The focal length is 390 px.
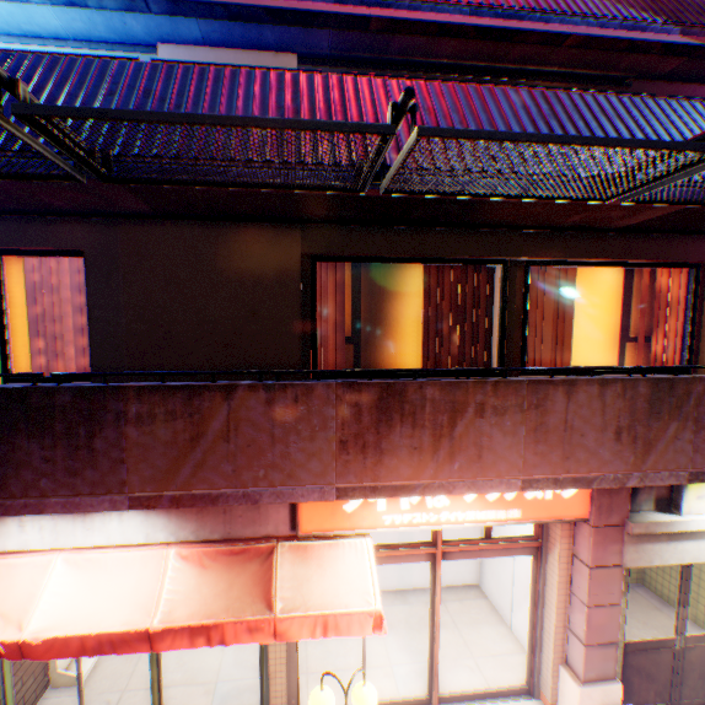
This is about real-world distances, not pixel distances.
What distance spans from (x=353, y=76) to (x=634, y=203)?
135 inches

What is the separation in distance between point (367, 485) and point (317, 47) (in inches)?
268

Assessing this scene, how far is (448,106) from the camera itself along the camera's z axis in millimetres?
4642

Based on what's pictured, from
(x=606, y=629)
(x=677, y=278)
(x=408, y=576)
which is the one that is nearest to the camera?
(x=606, y=629)

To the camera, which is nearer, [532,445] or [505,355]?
[532,445]

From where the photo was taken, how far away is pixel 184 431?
12.1 ft

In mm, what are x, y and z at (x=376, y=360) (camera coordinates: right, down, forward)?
(346, 134, 5928)

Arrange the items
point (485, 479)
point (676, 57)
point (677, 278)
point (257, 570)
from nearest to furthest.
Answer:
point (485, 479), point (257, 570), point (677, 278), point (676, 57)

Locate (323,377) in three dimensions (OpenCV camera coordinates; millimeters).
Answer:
(-404, 353, 5314)

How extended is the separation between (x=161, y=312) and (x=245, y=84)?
109 inches

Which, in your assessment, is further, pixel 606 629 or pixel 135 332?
pixel 606 629

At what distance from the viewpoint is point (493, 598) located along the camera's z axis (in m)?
8.40

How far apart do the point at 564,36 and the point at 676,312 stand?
448 cm

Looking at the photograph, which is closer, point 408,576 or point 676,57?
point 676,57

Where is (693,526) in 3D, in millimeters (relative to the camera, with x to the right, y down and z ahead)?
(4718, 2427, 5557)

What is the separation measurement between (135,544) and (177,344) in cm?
259

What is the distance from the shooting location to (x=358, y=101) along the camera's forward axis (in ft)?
14.8

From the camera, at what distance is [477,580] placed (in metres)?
9.04

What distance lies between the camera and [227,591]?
14.8ft

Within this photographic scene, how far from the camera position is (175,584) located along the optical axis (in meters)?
4.43

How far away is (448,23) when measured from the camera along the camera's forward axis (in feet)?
19.2

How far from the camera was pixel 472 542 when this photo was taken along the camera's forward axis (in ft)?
19.6

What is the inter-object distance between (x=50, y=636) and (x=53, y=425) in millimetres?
2378
